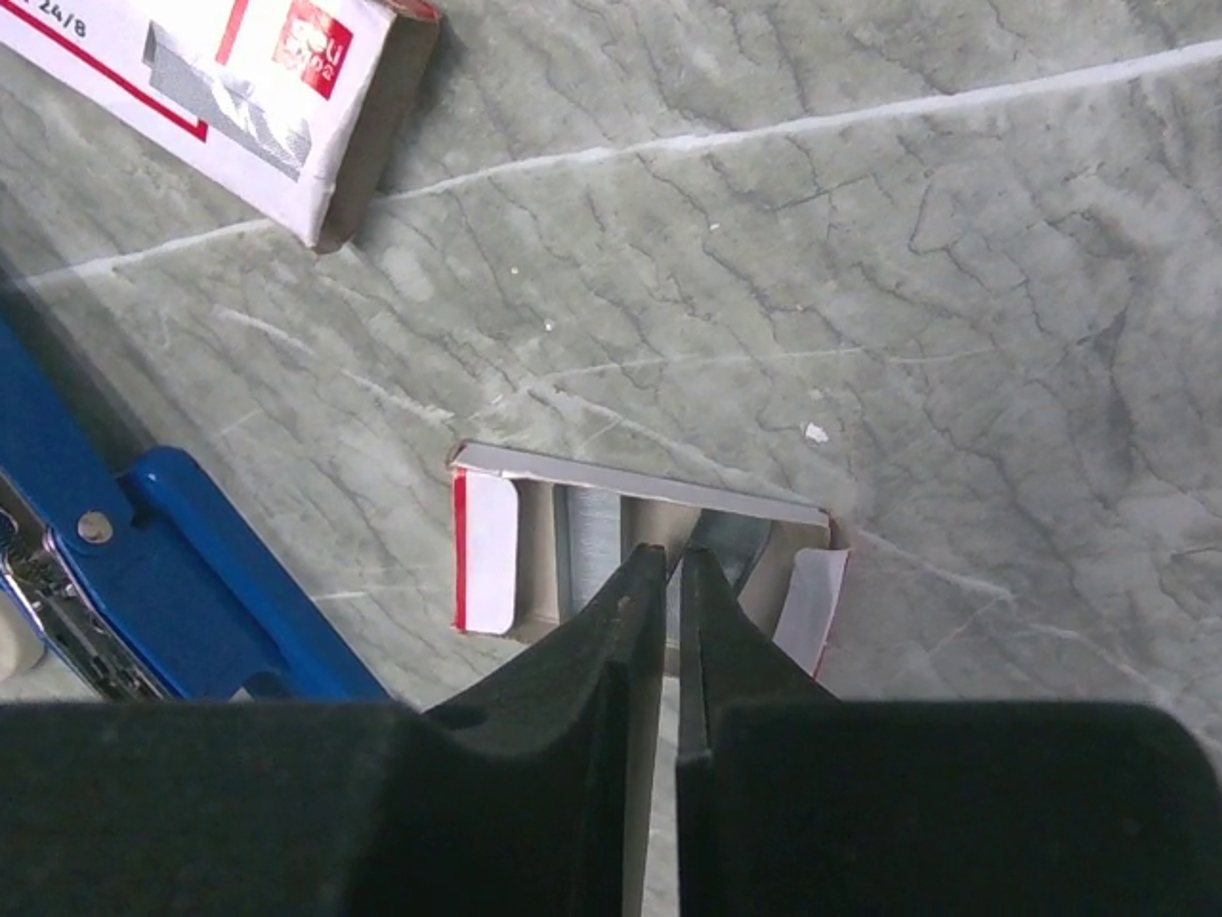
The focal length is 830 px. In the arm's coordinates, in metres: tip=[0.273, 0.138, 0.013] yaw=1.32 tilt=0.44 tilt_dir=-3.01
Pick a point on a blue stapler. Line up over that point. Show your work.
Blue stapler: pixel (54, 554)
Spot straight below the gripper: (677, 540)
Gap right in the picture ≈ -0.108 m
Gap up in the picture ≈ 0.002 m
Picture right, in the arm's axes = (cos(yaw), sin(yaw)) = (cos(1.32), sin(1.32)) = (0.248, 0.969)
Picture up, in the arm's axes = (-sin(yaw), cos(yaw)) = (-0.969, 0.248)
Move = gap right × picture right + gap up × picture up = -0.108 × (0.248, 0.969) + 0.002 × (-0.969, 0.248) = (-0.029, -0.104) m
Goal = tip + move = (0.273, 0.138) + (-0.029, -0.104) = (0.244, 0.034) m
Length of the move = √((-0.029)² + (-0.104)²) = 0.108 m
Lined up before the move (within 0.02 m)? 0.108 ≥ 0.02, so no
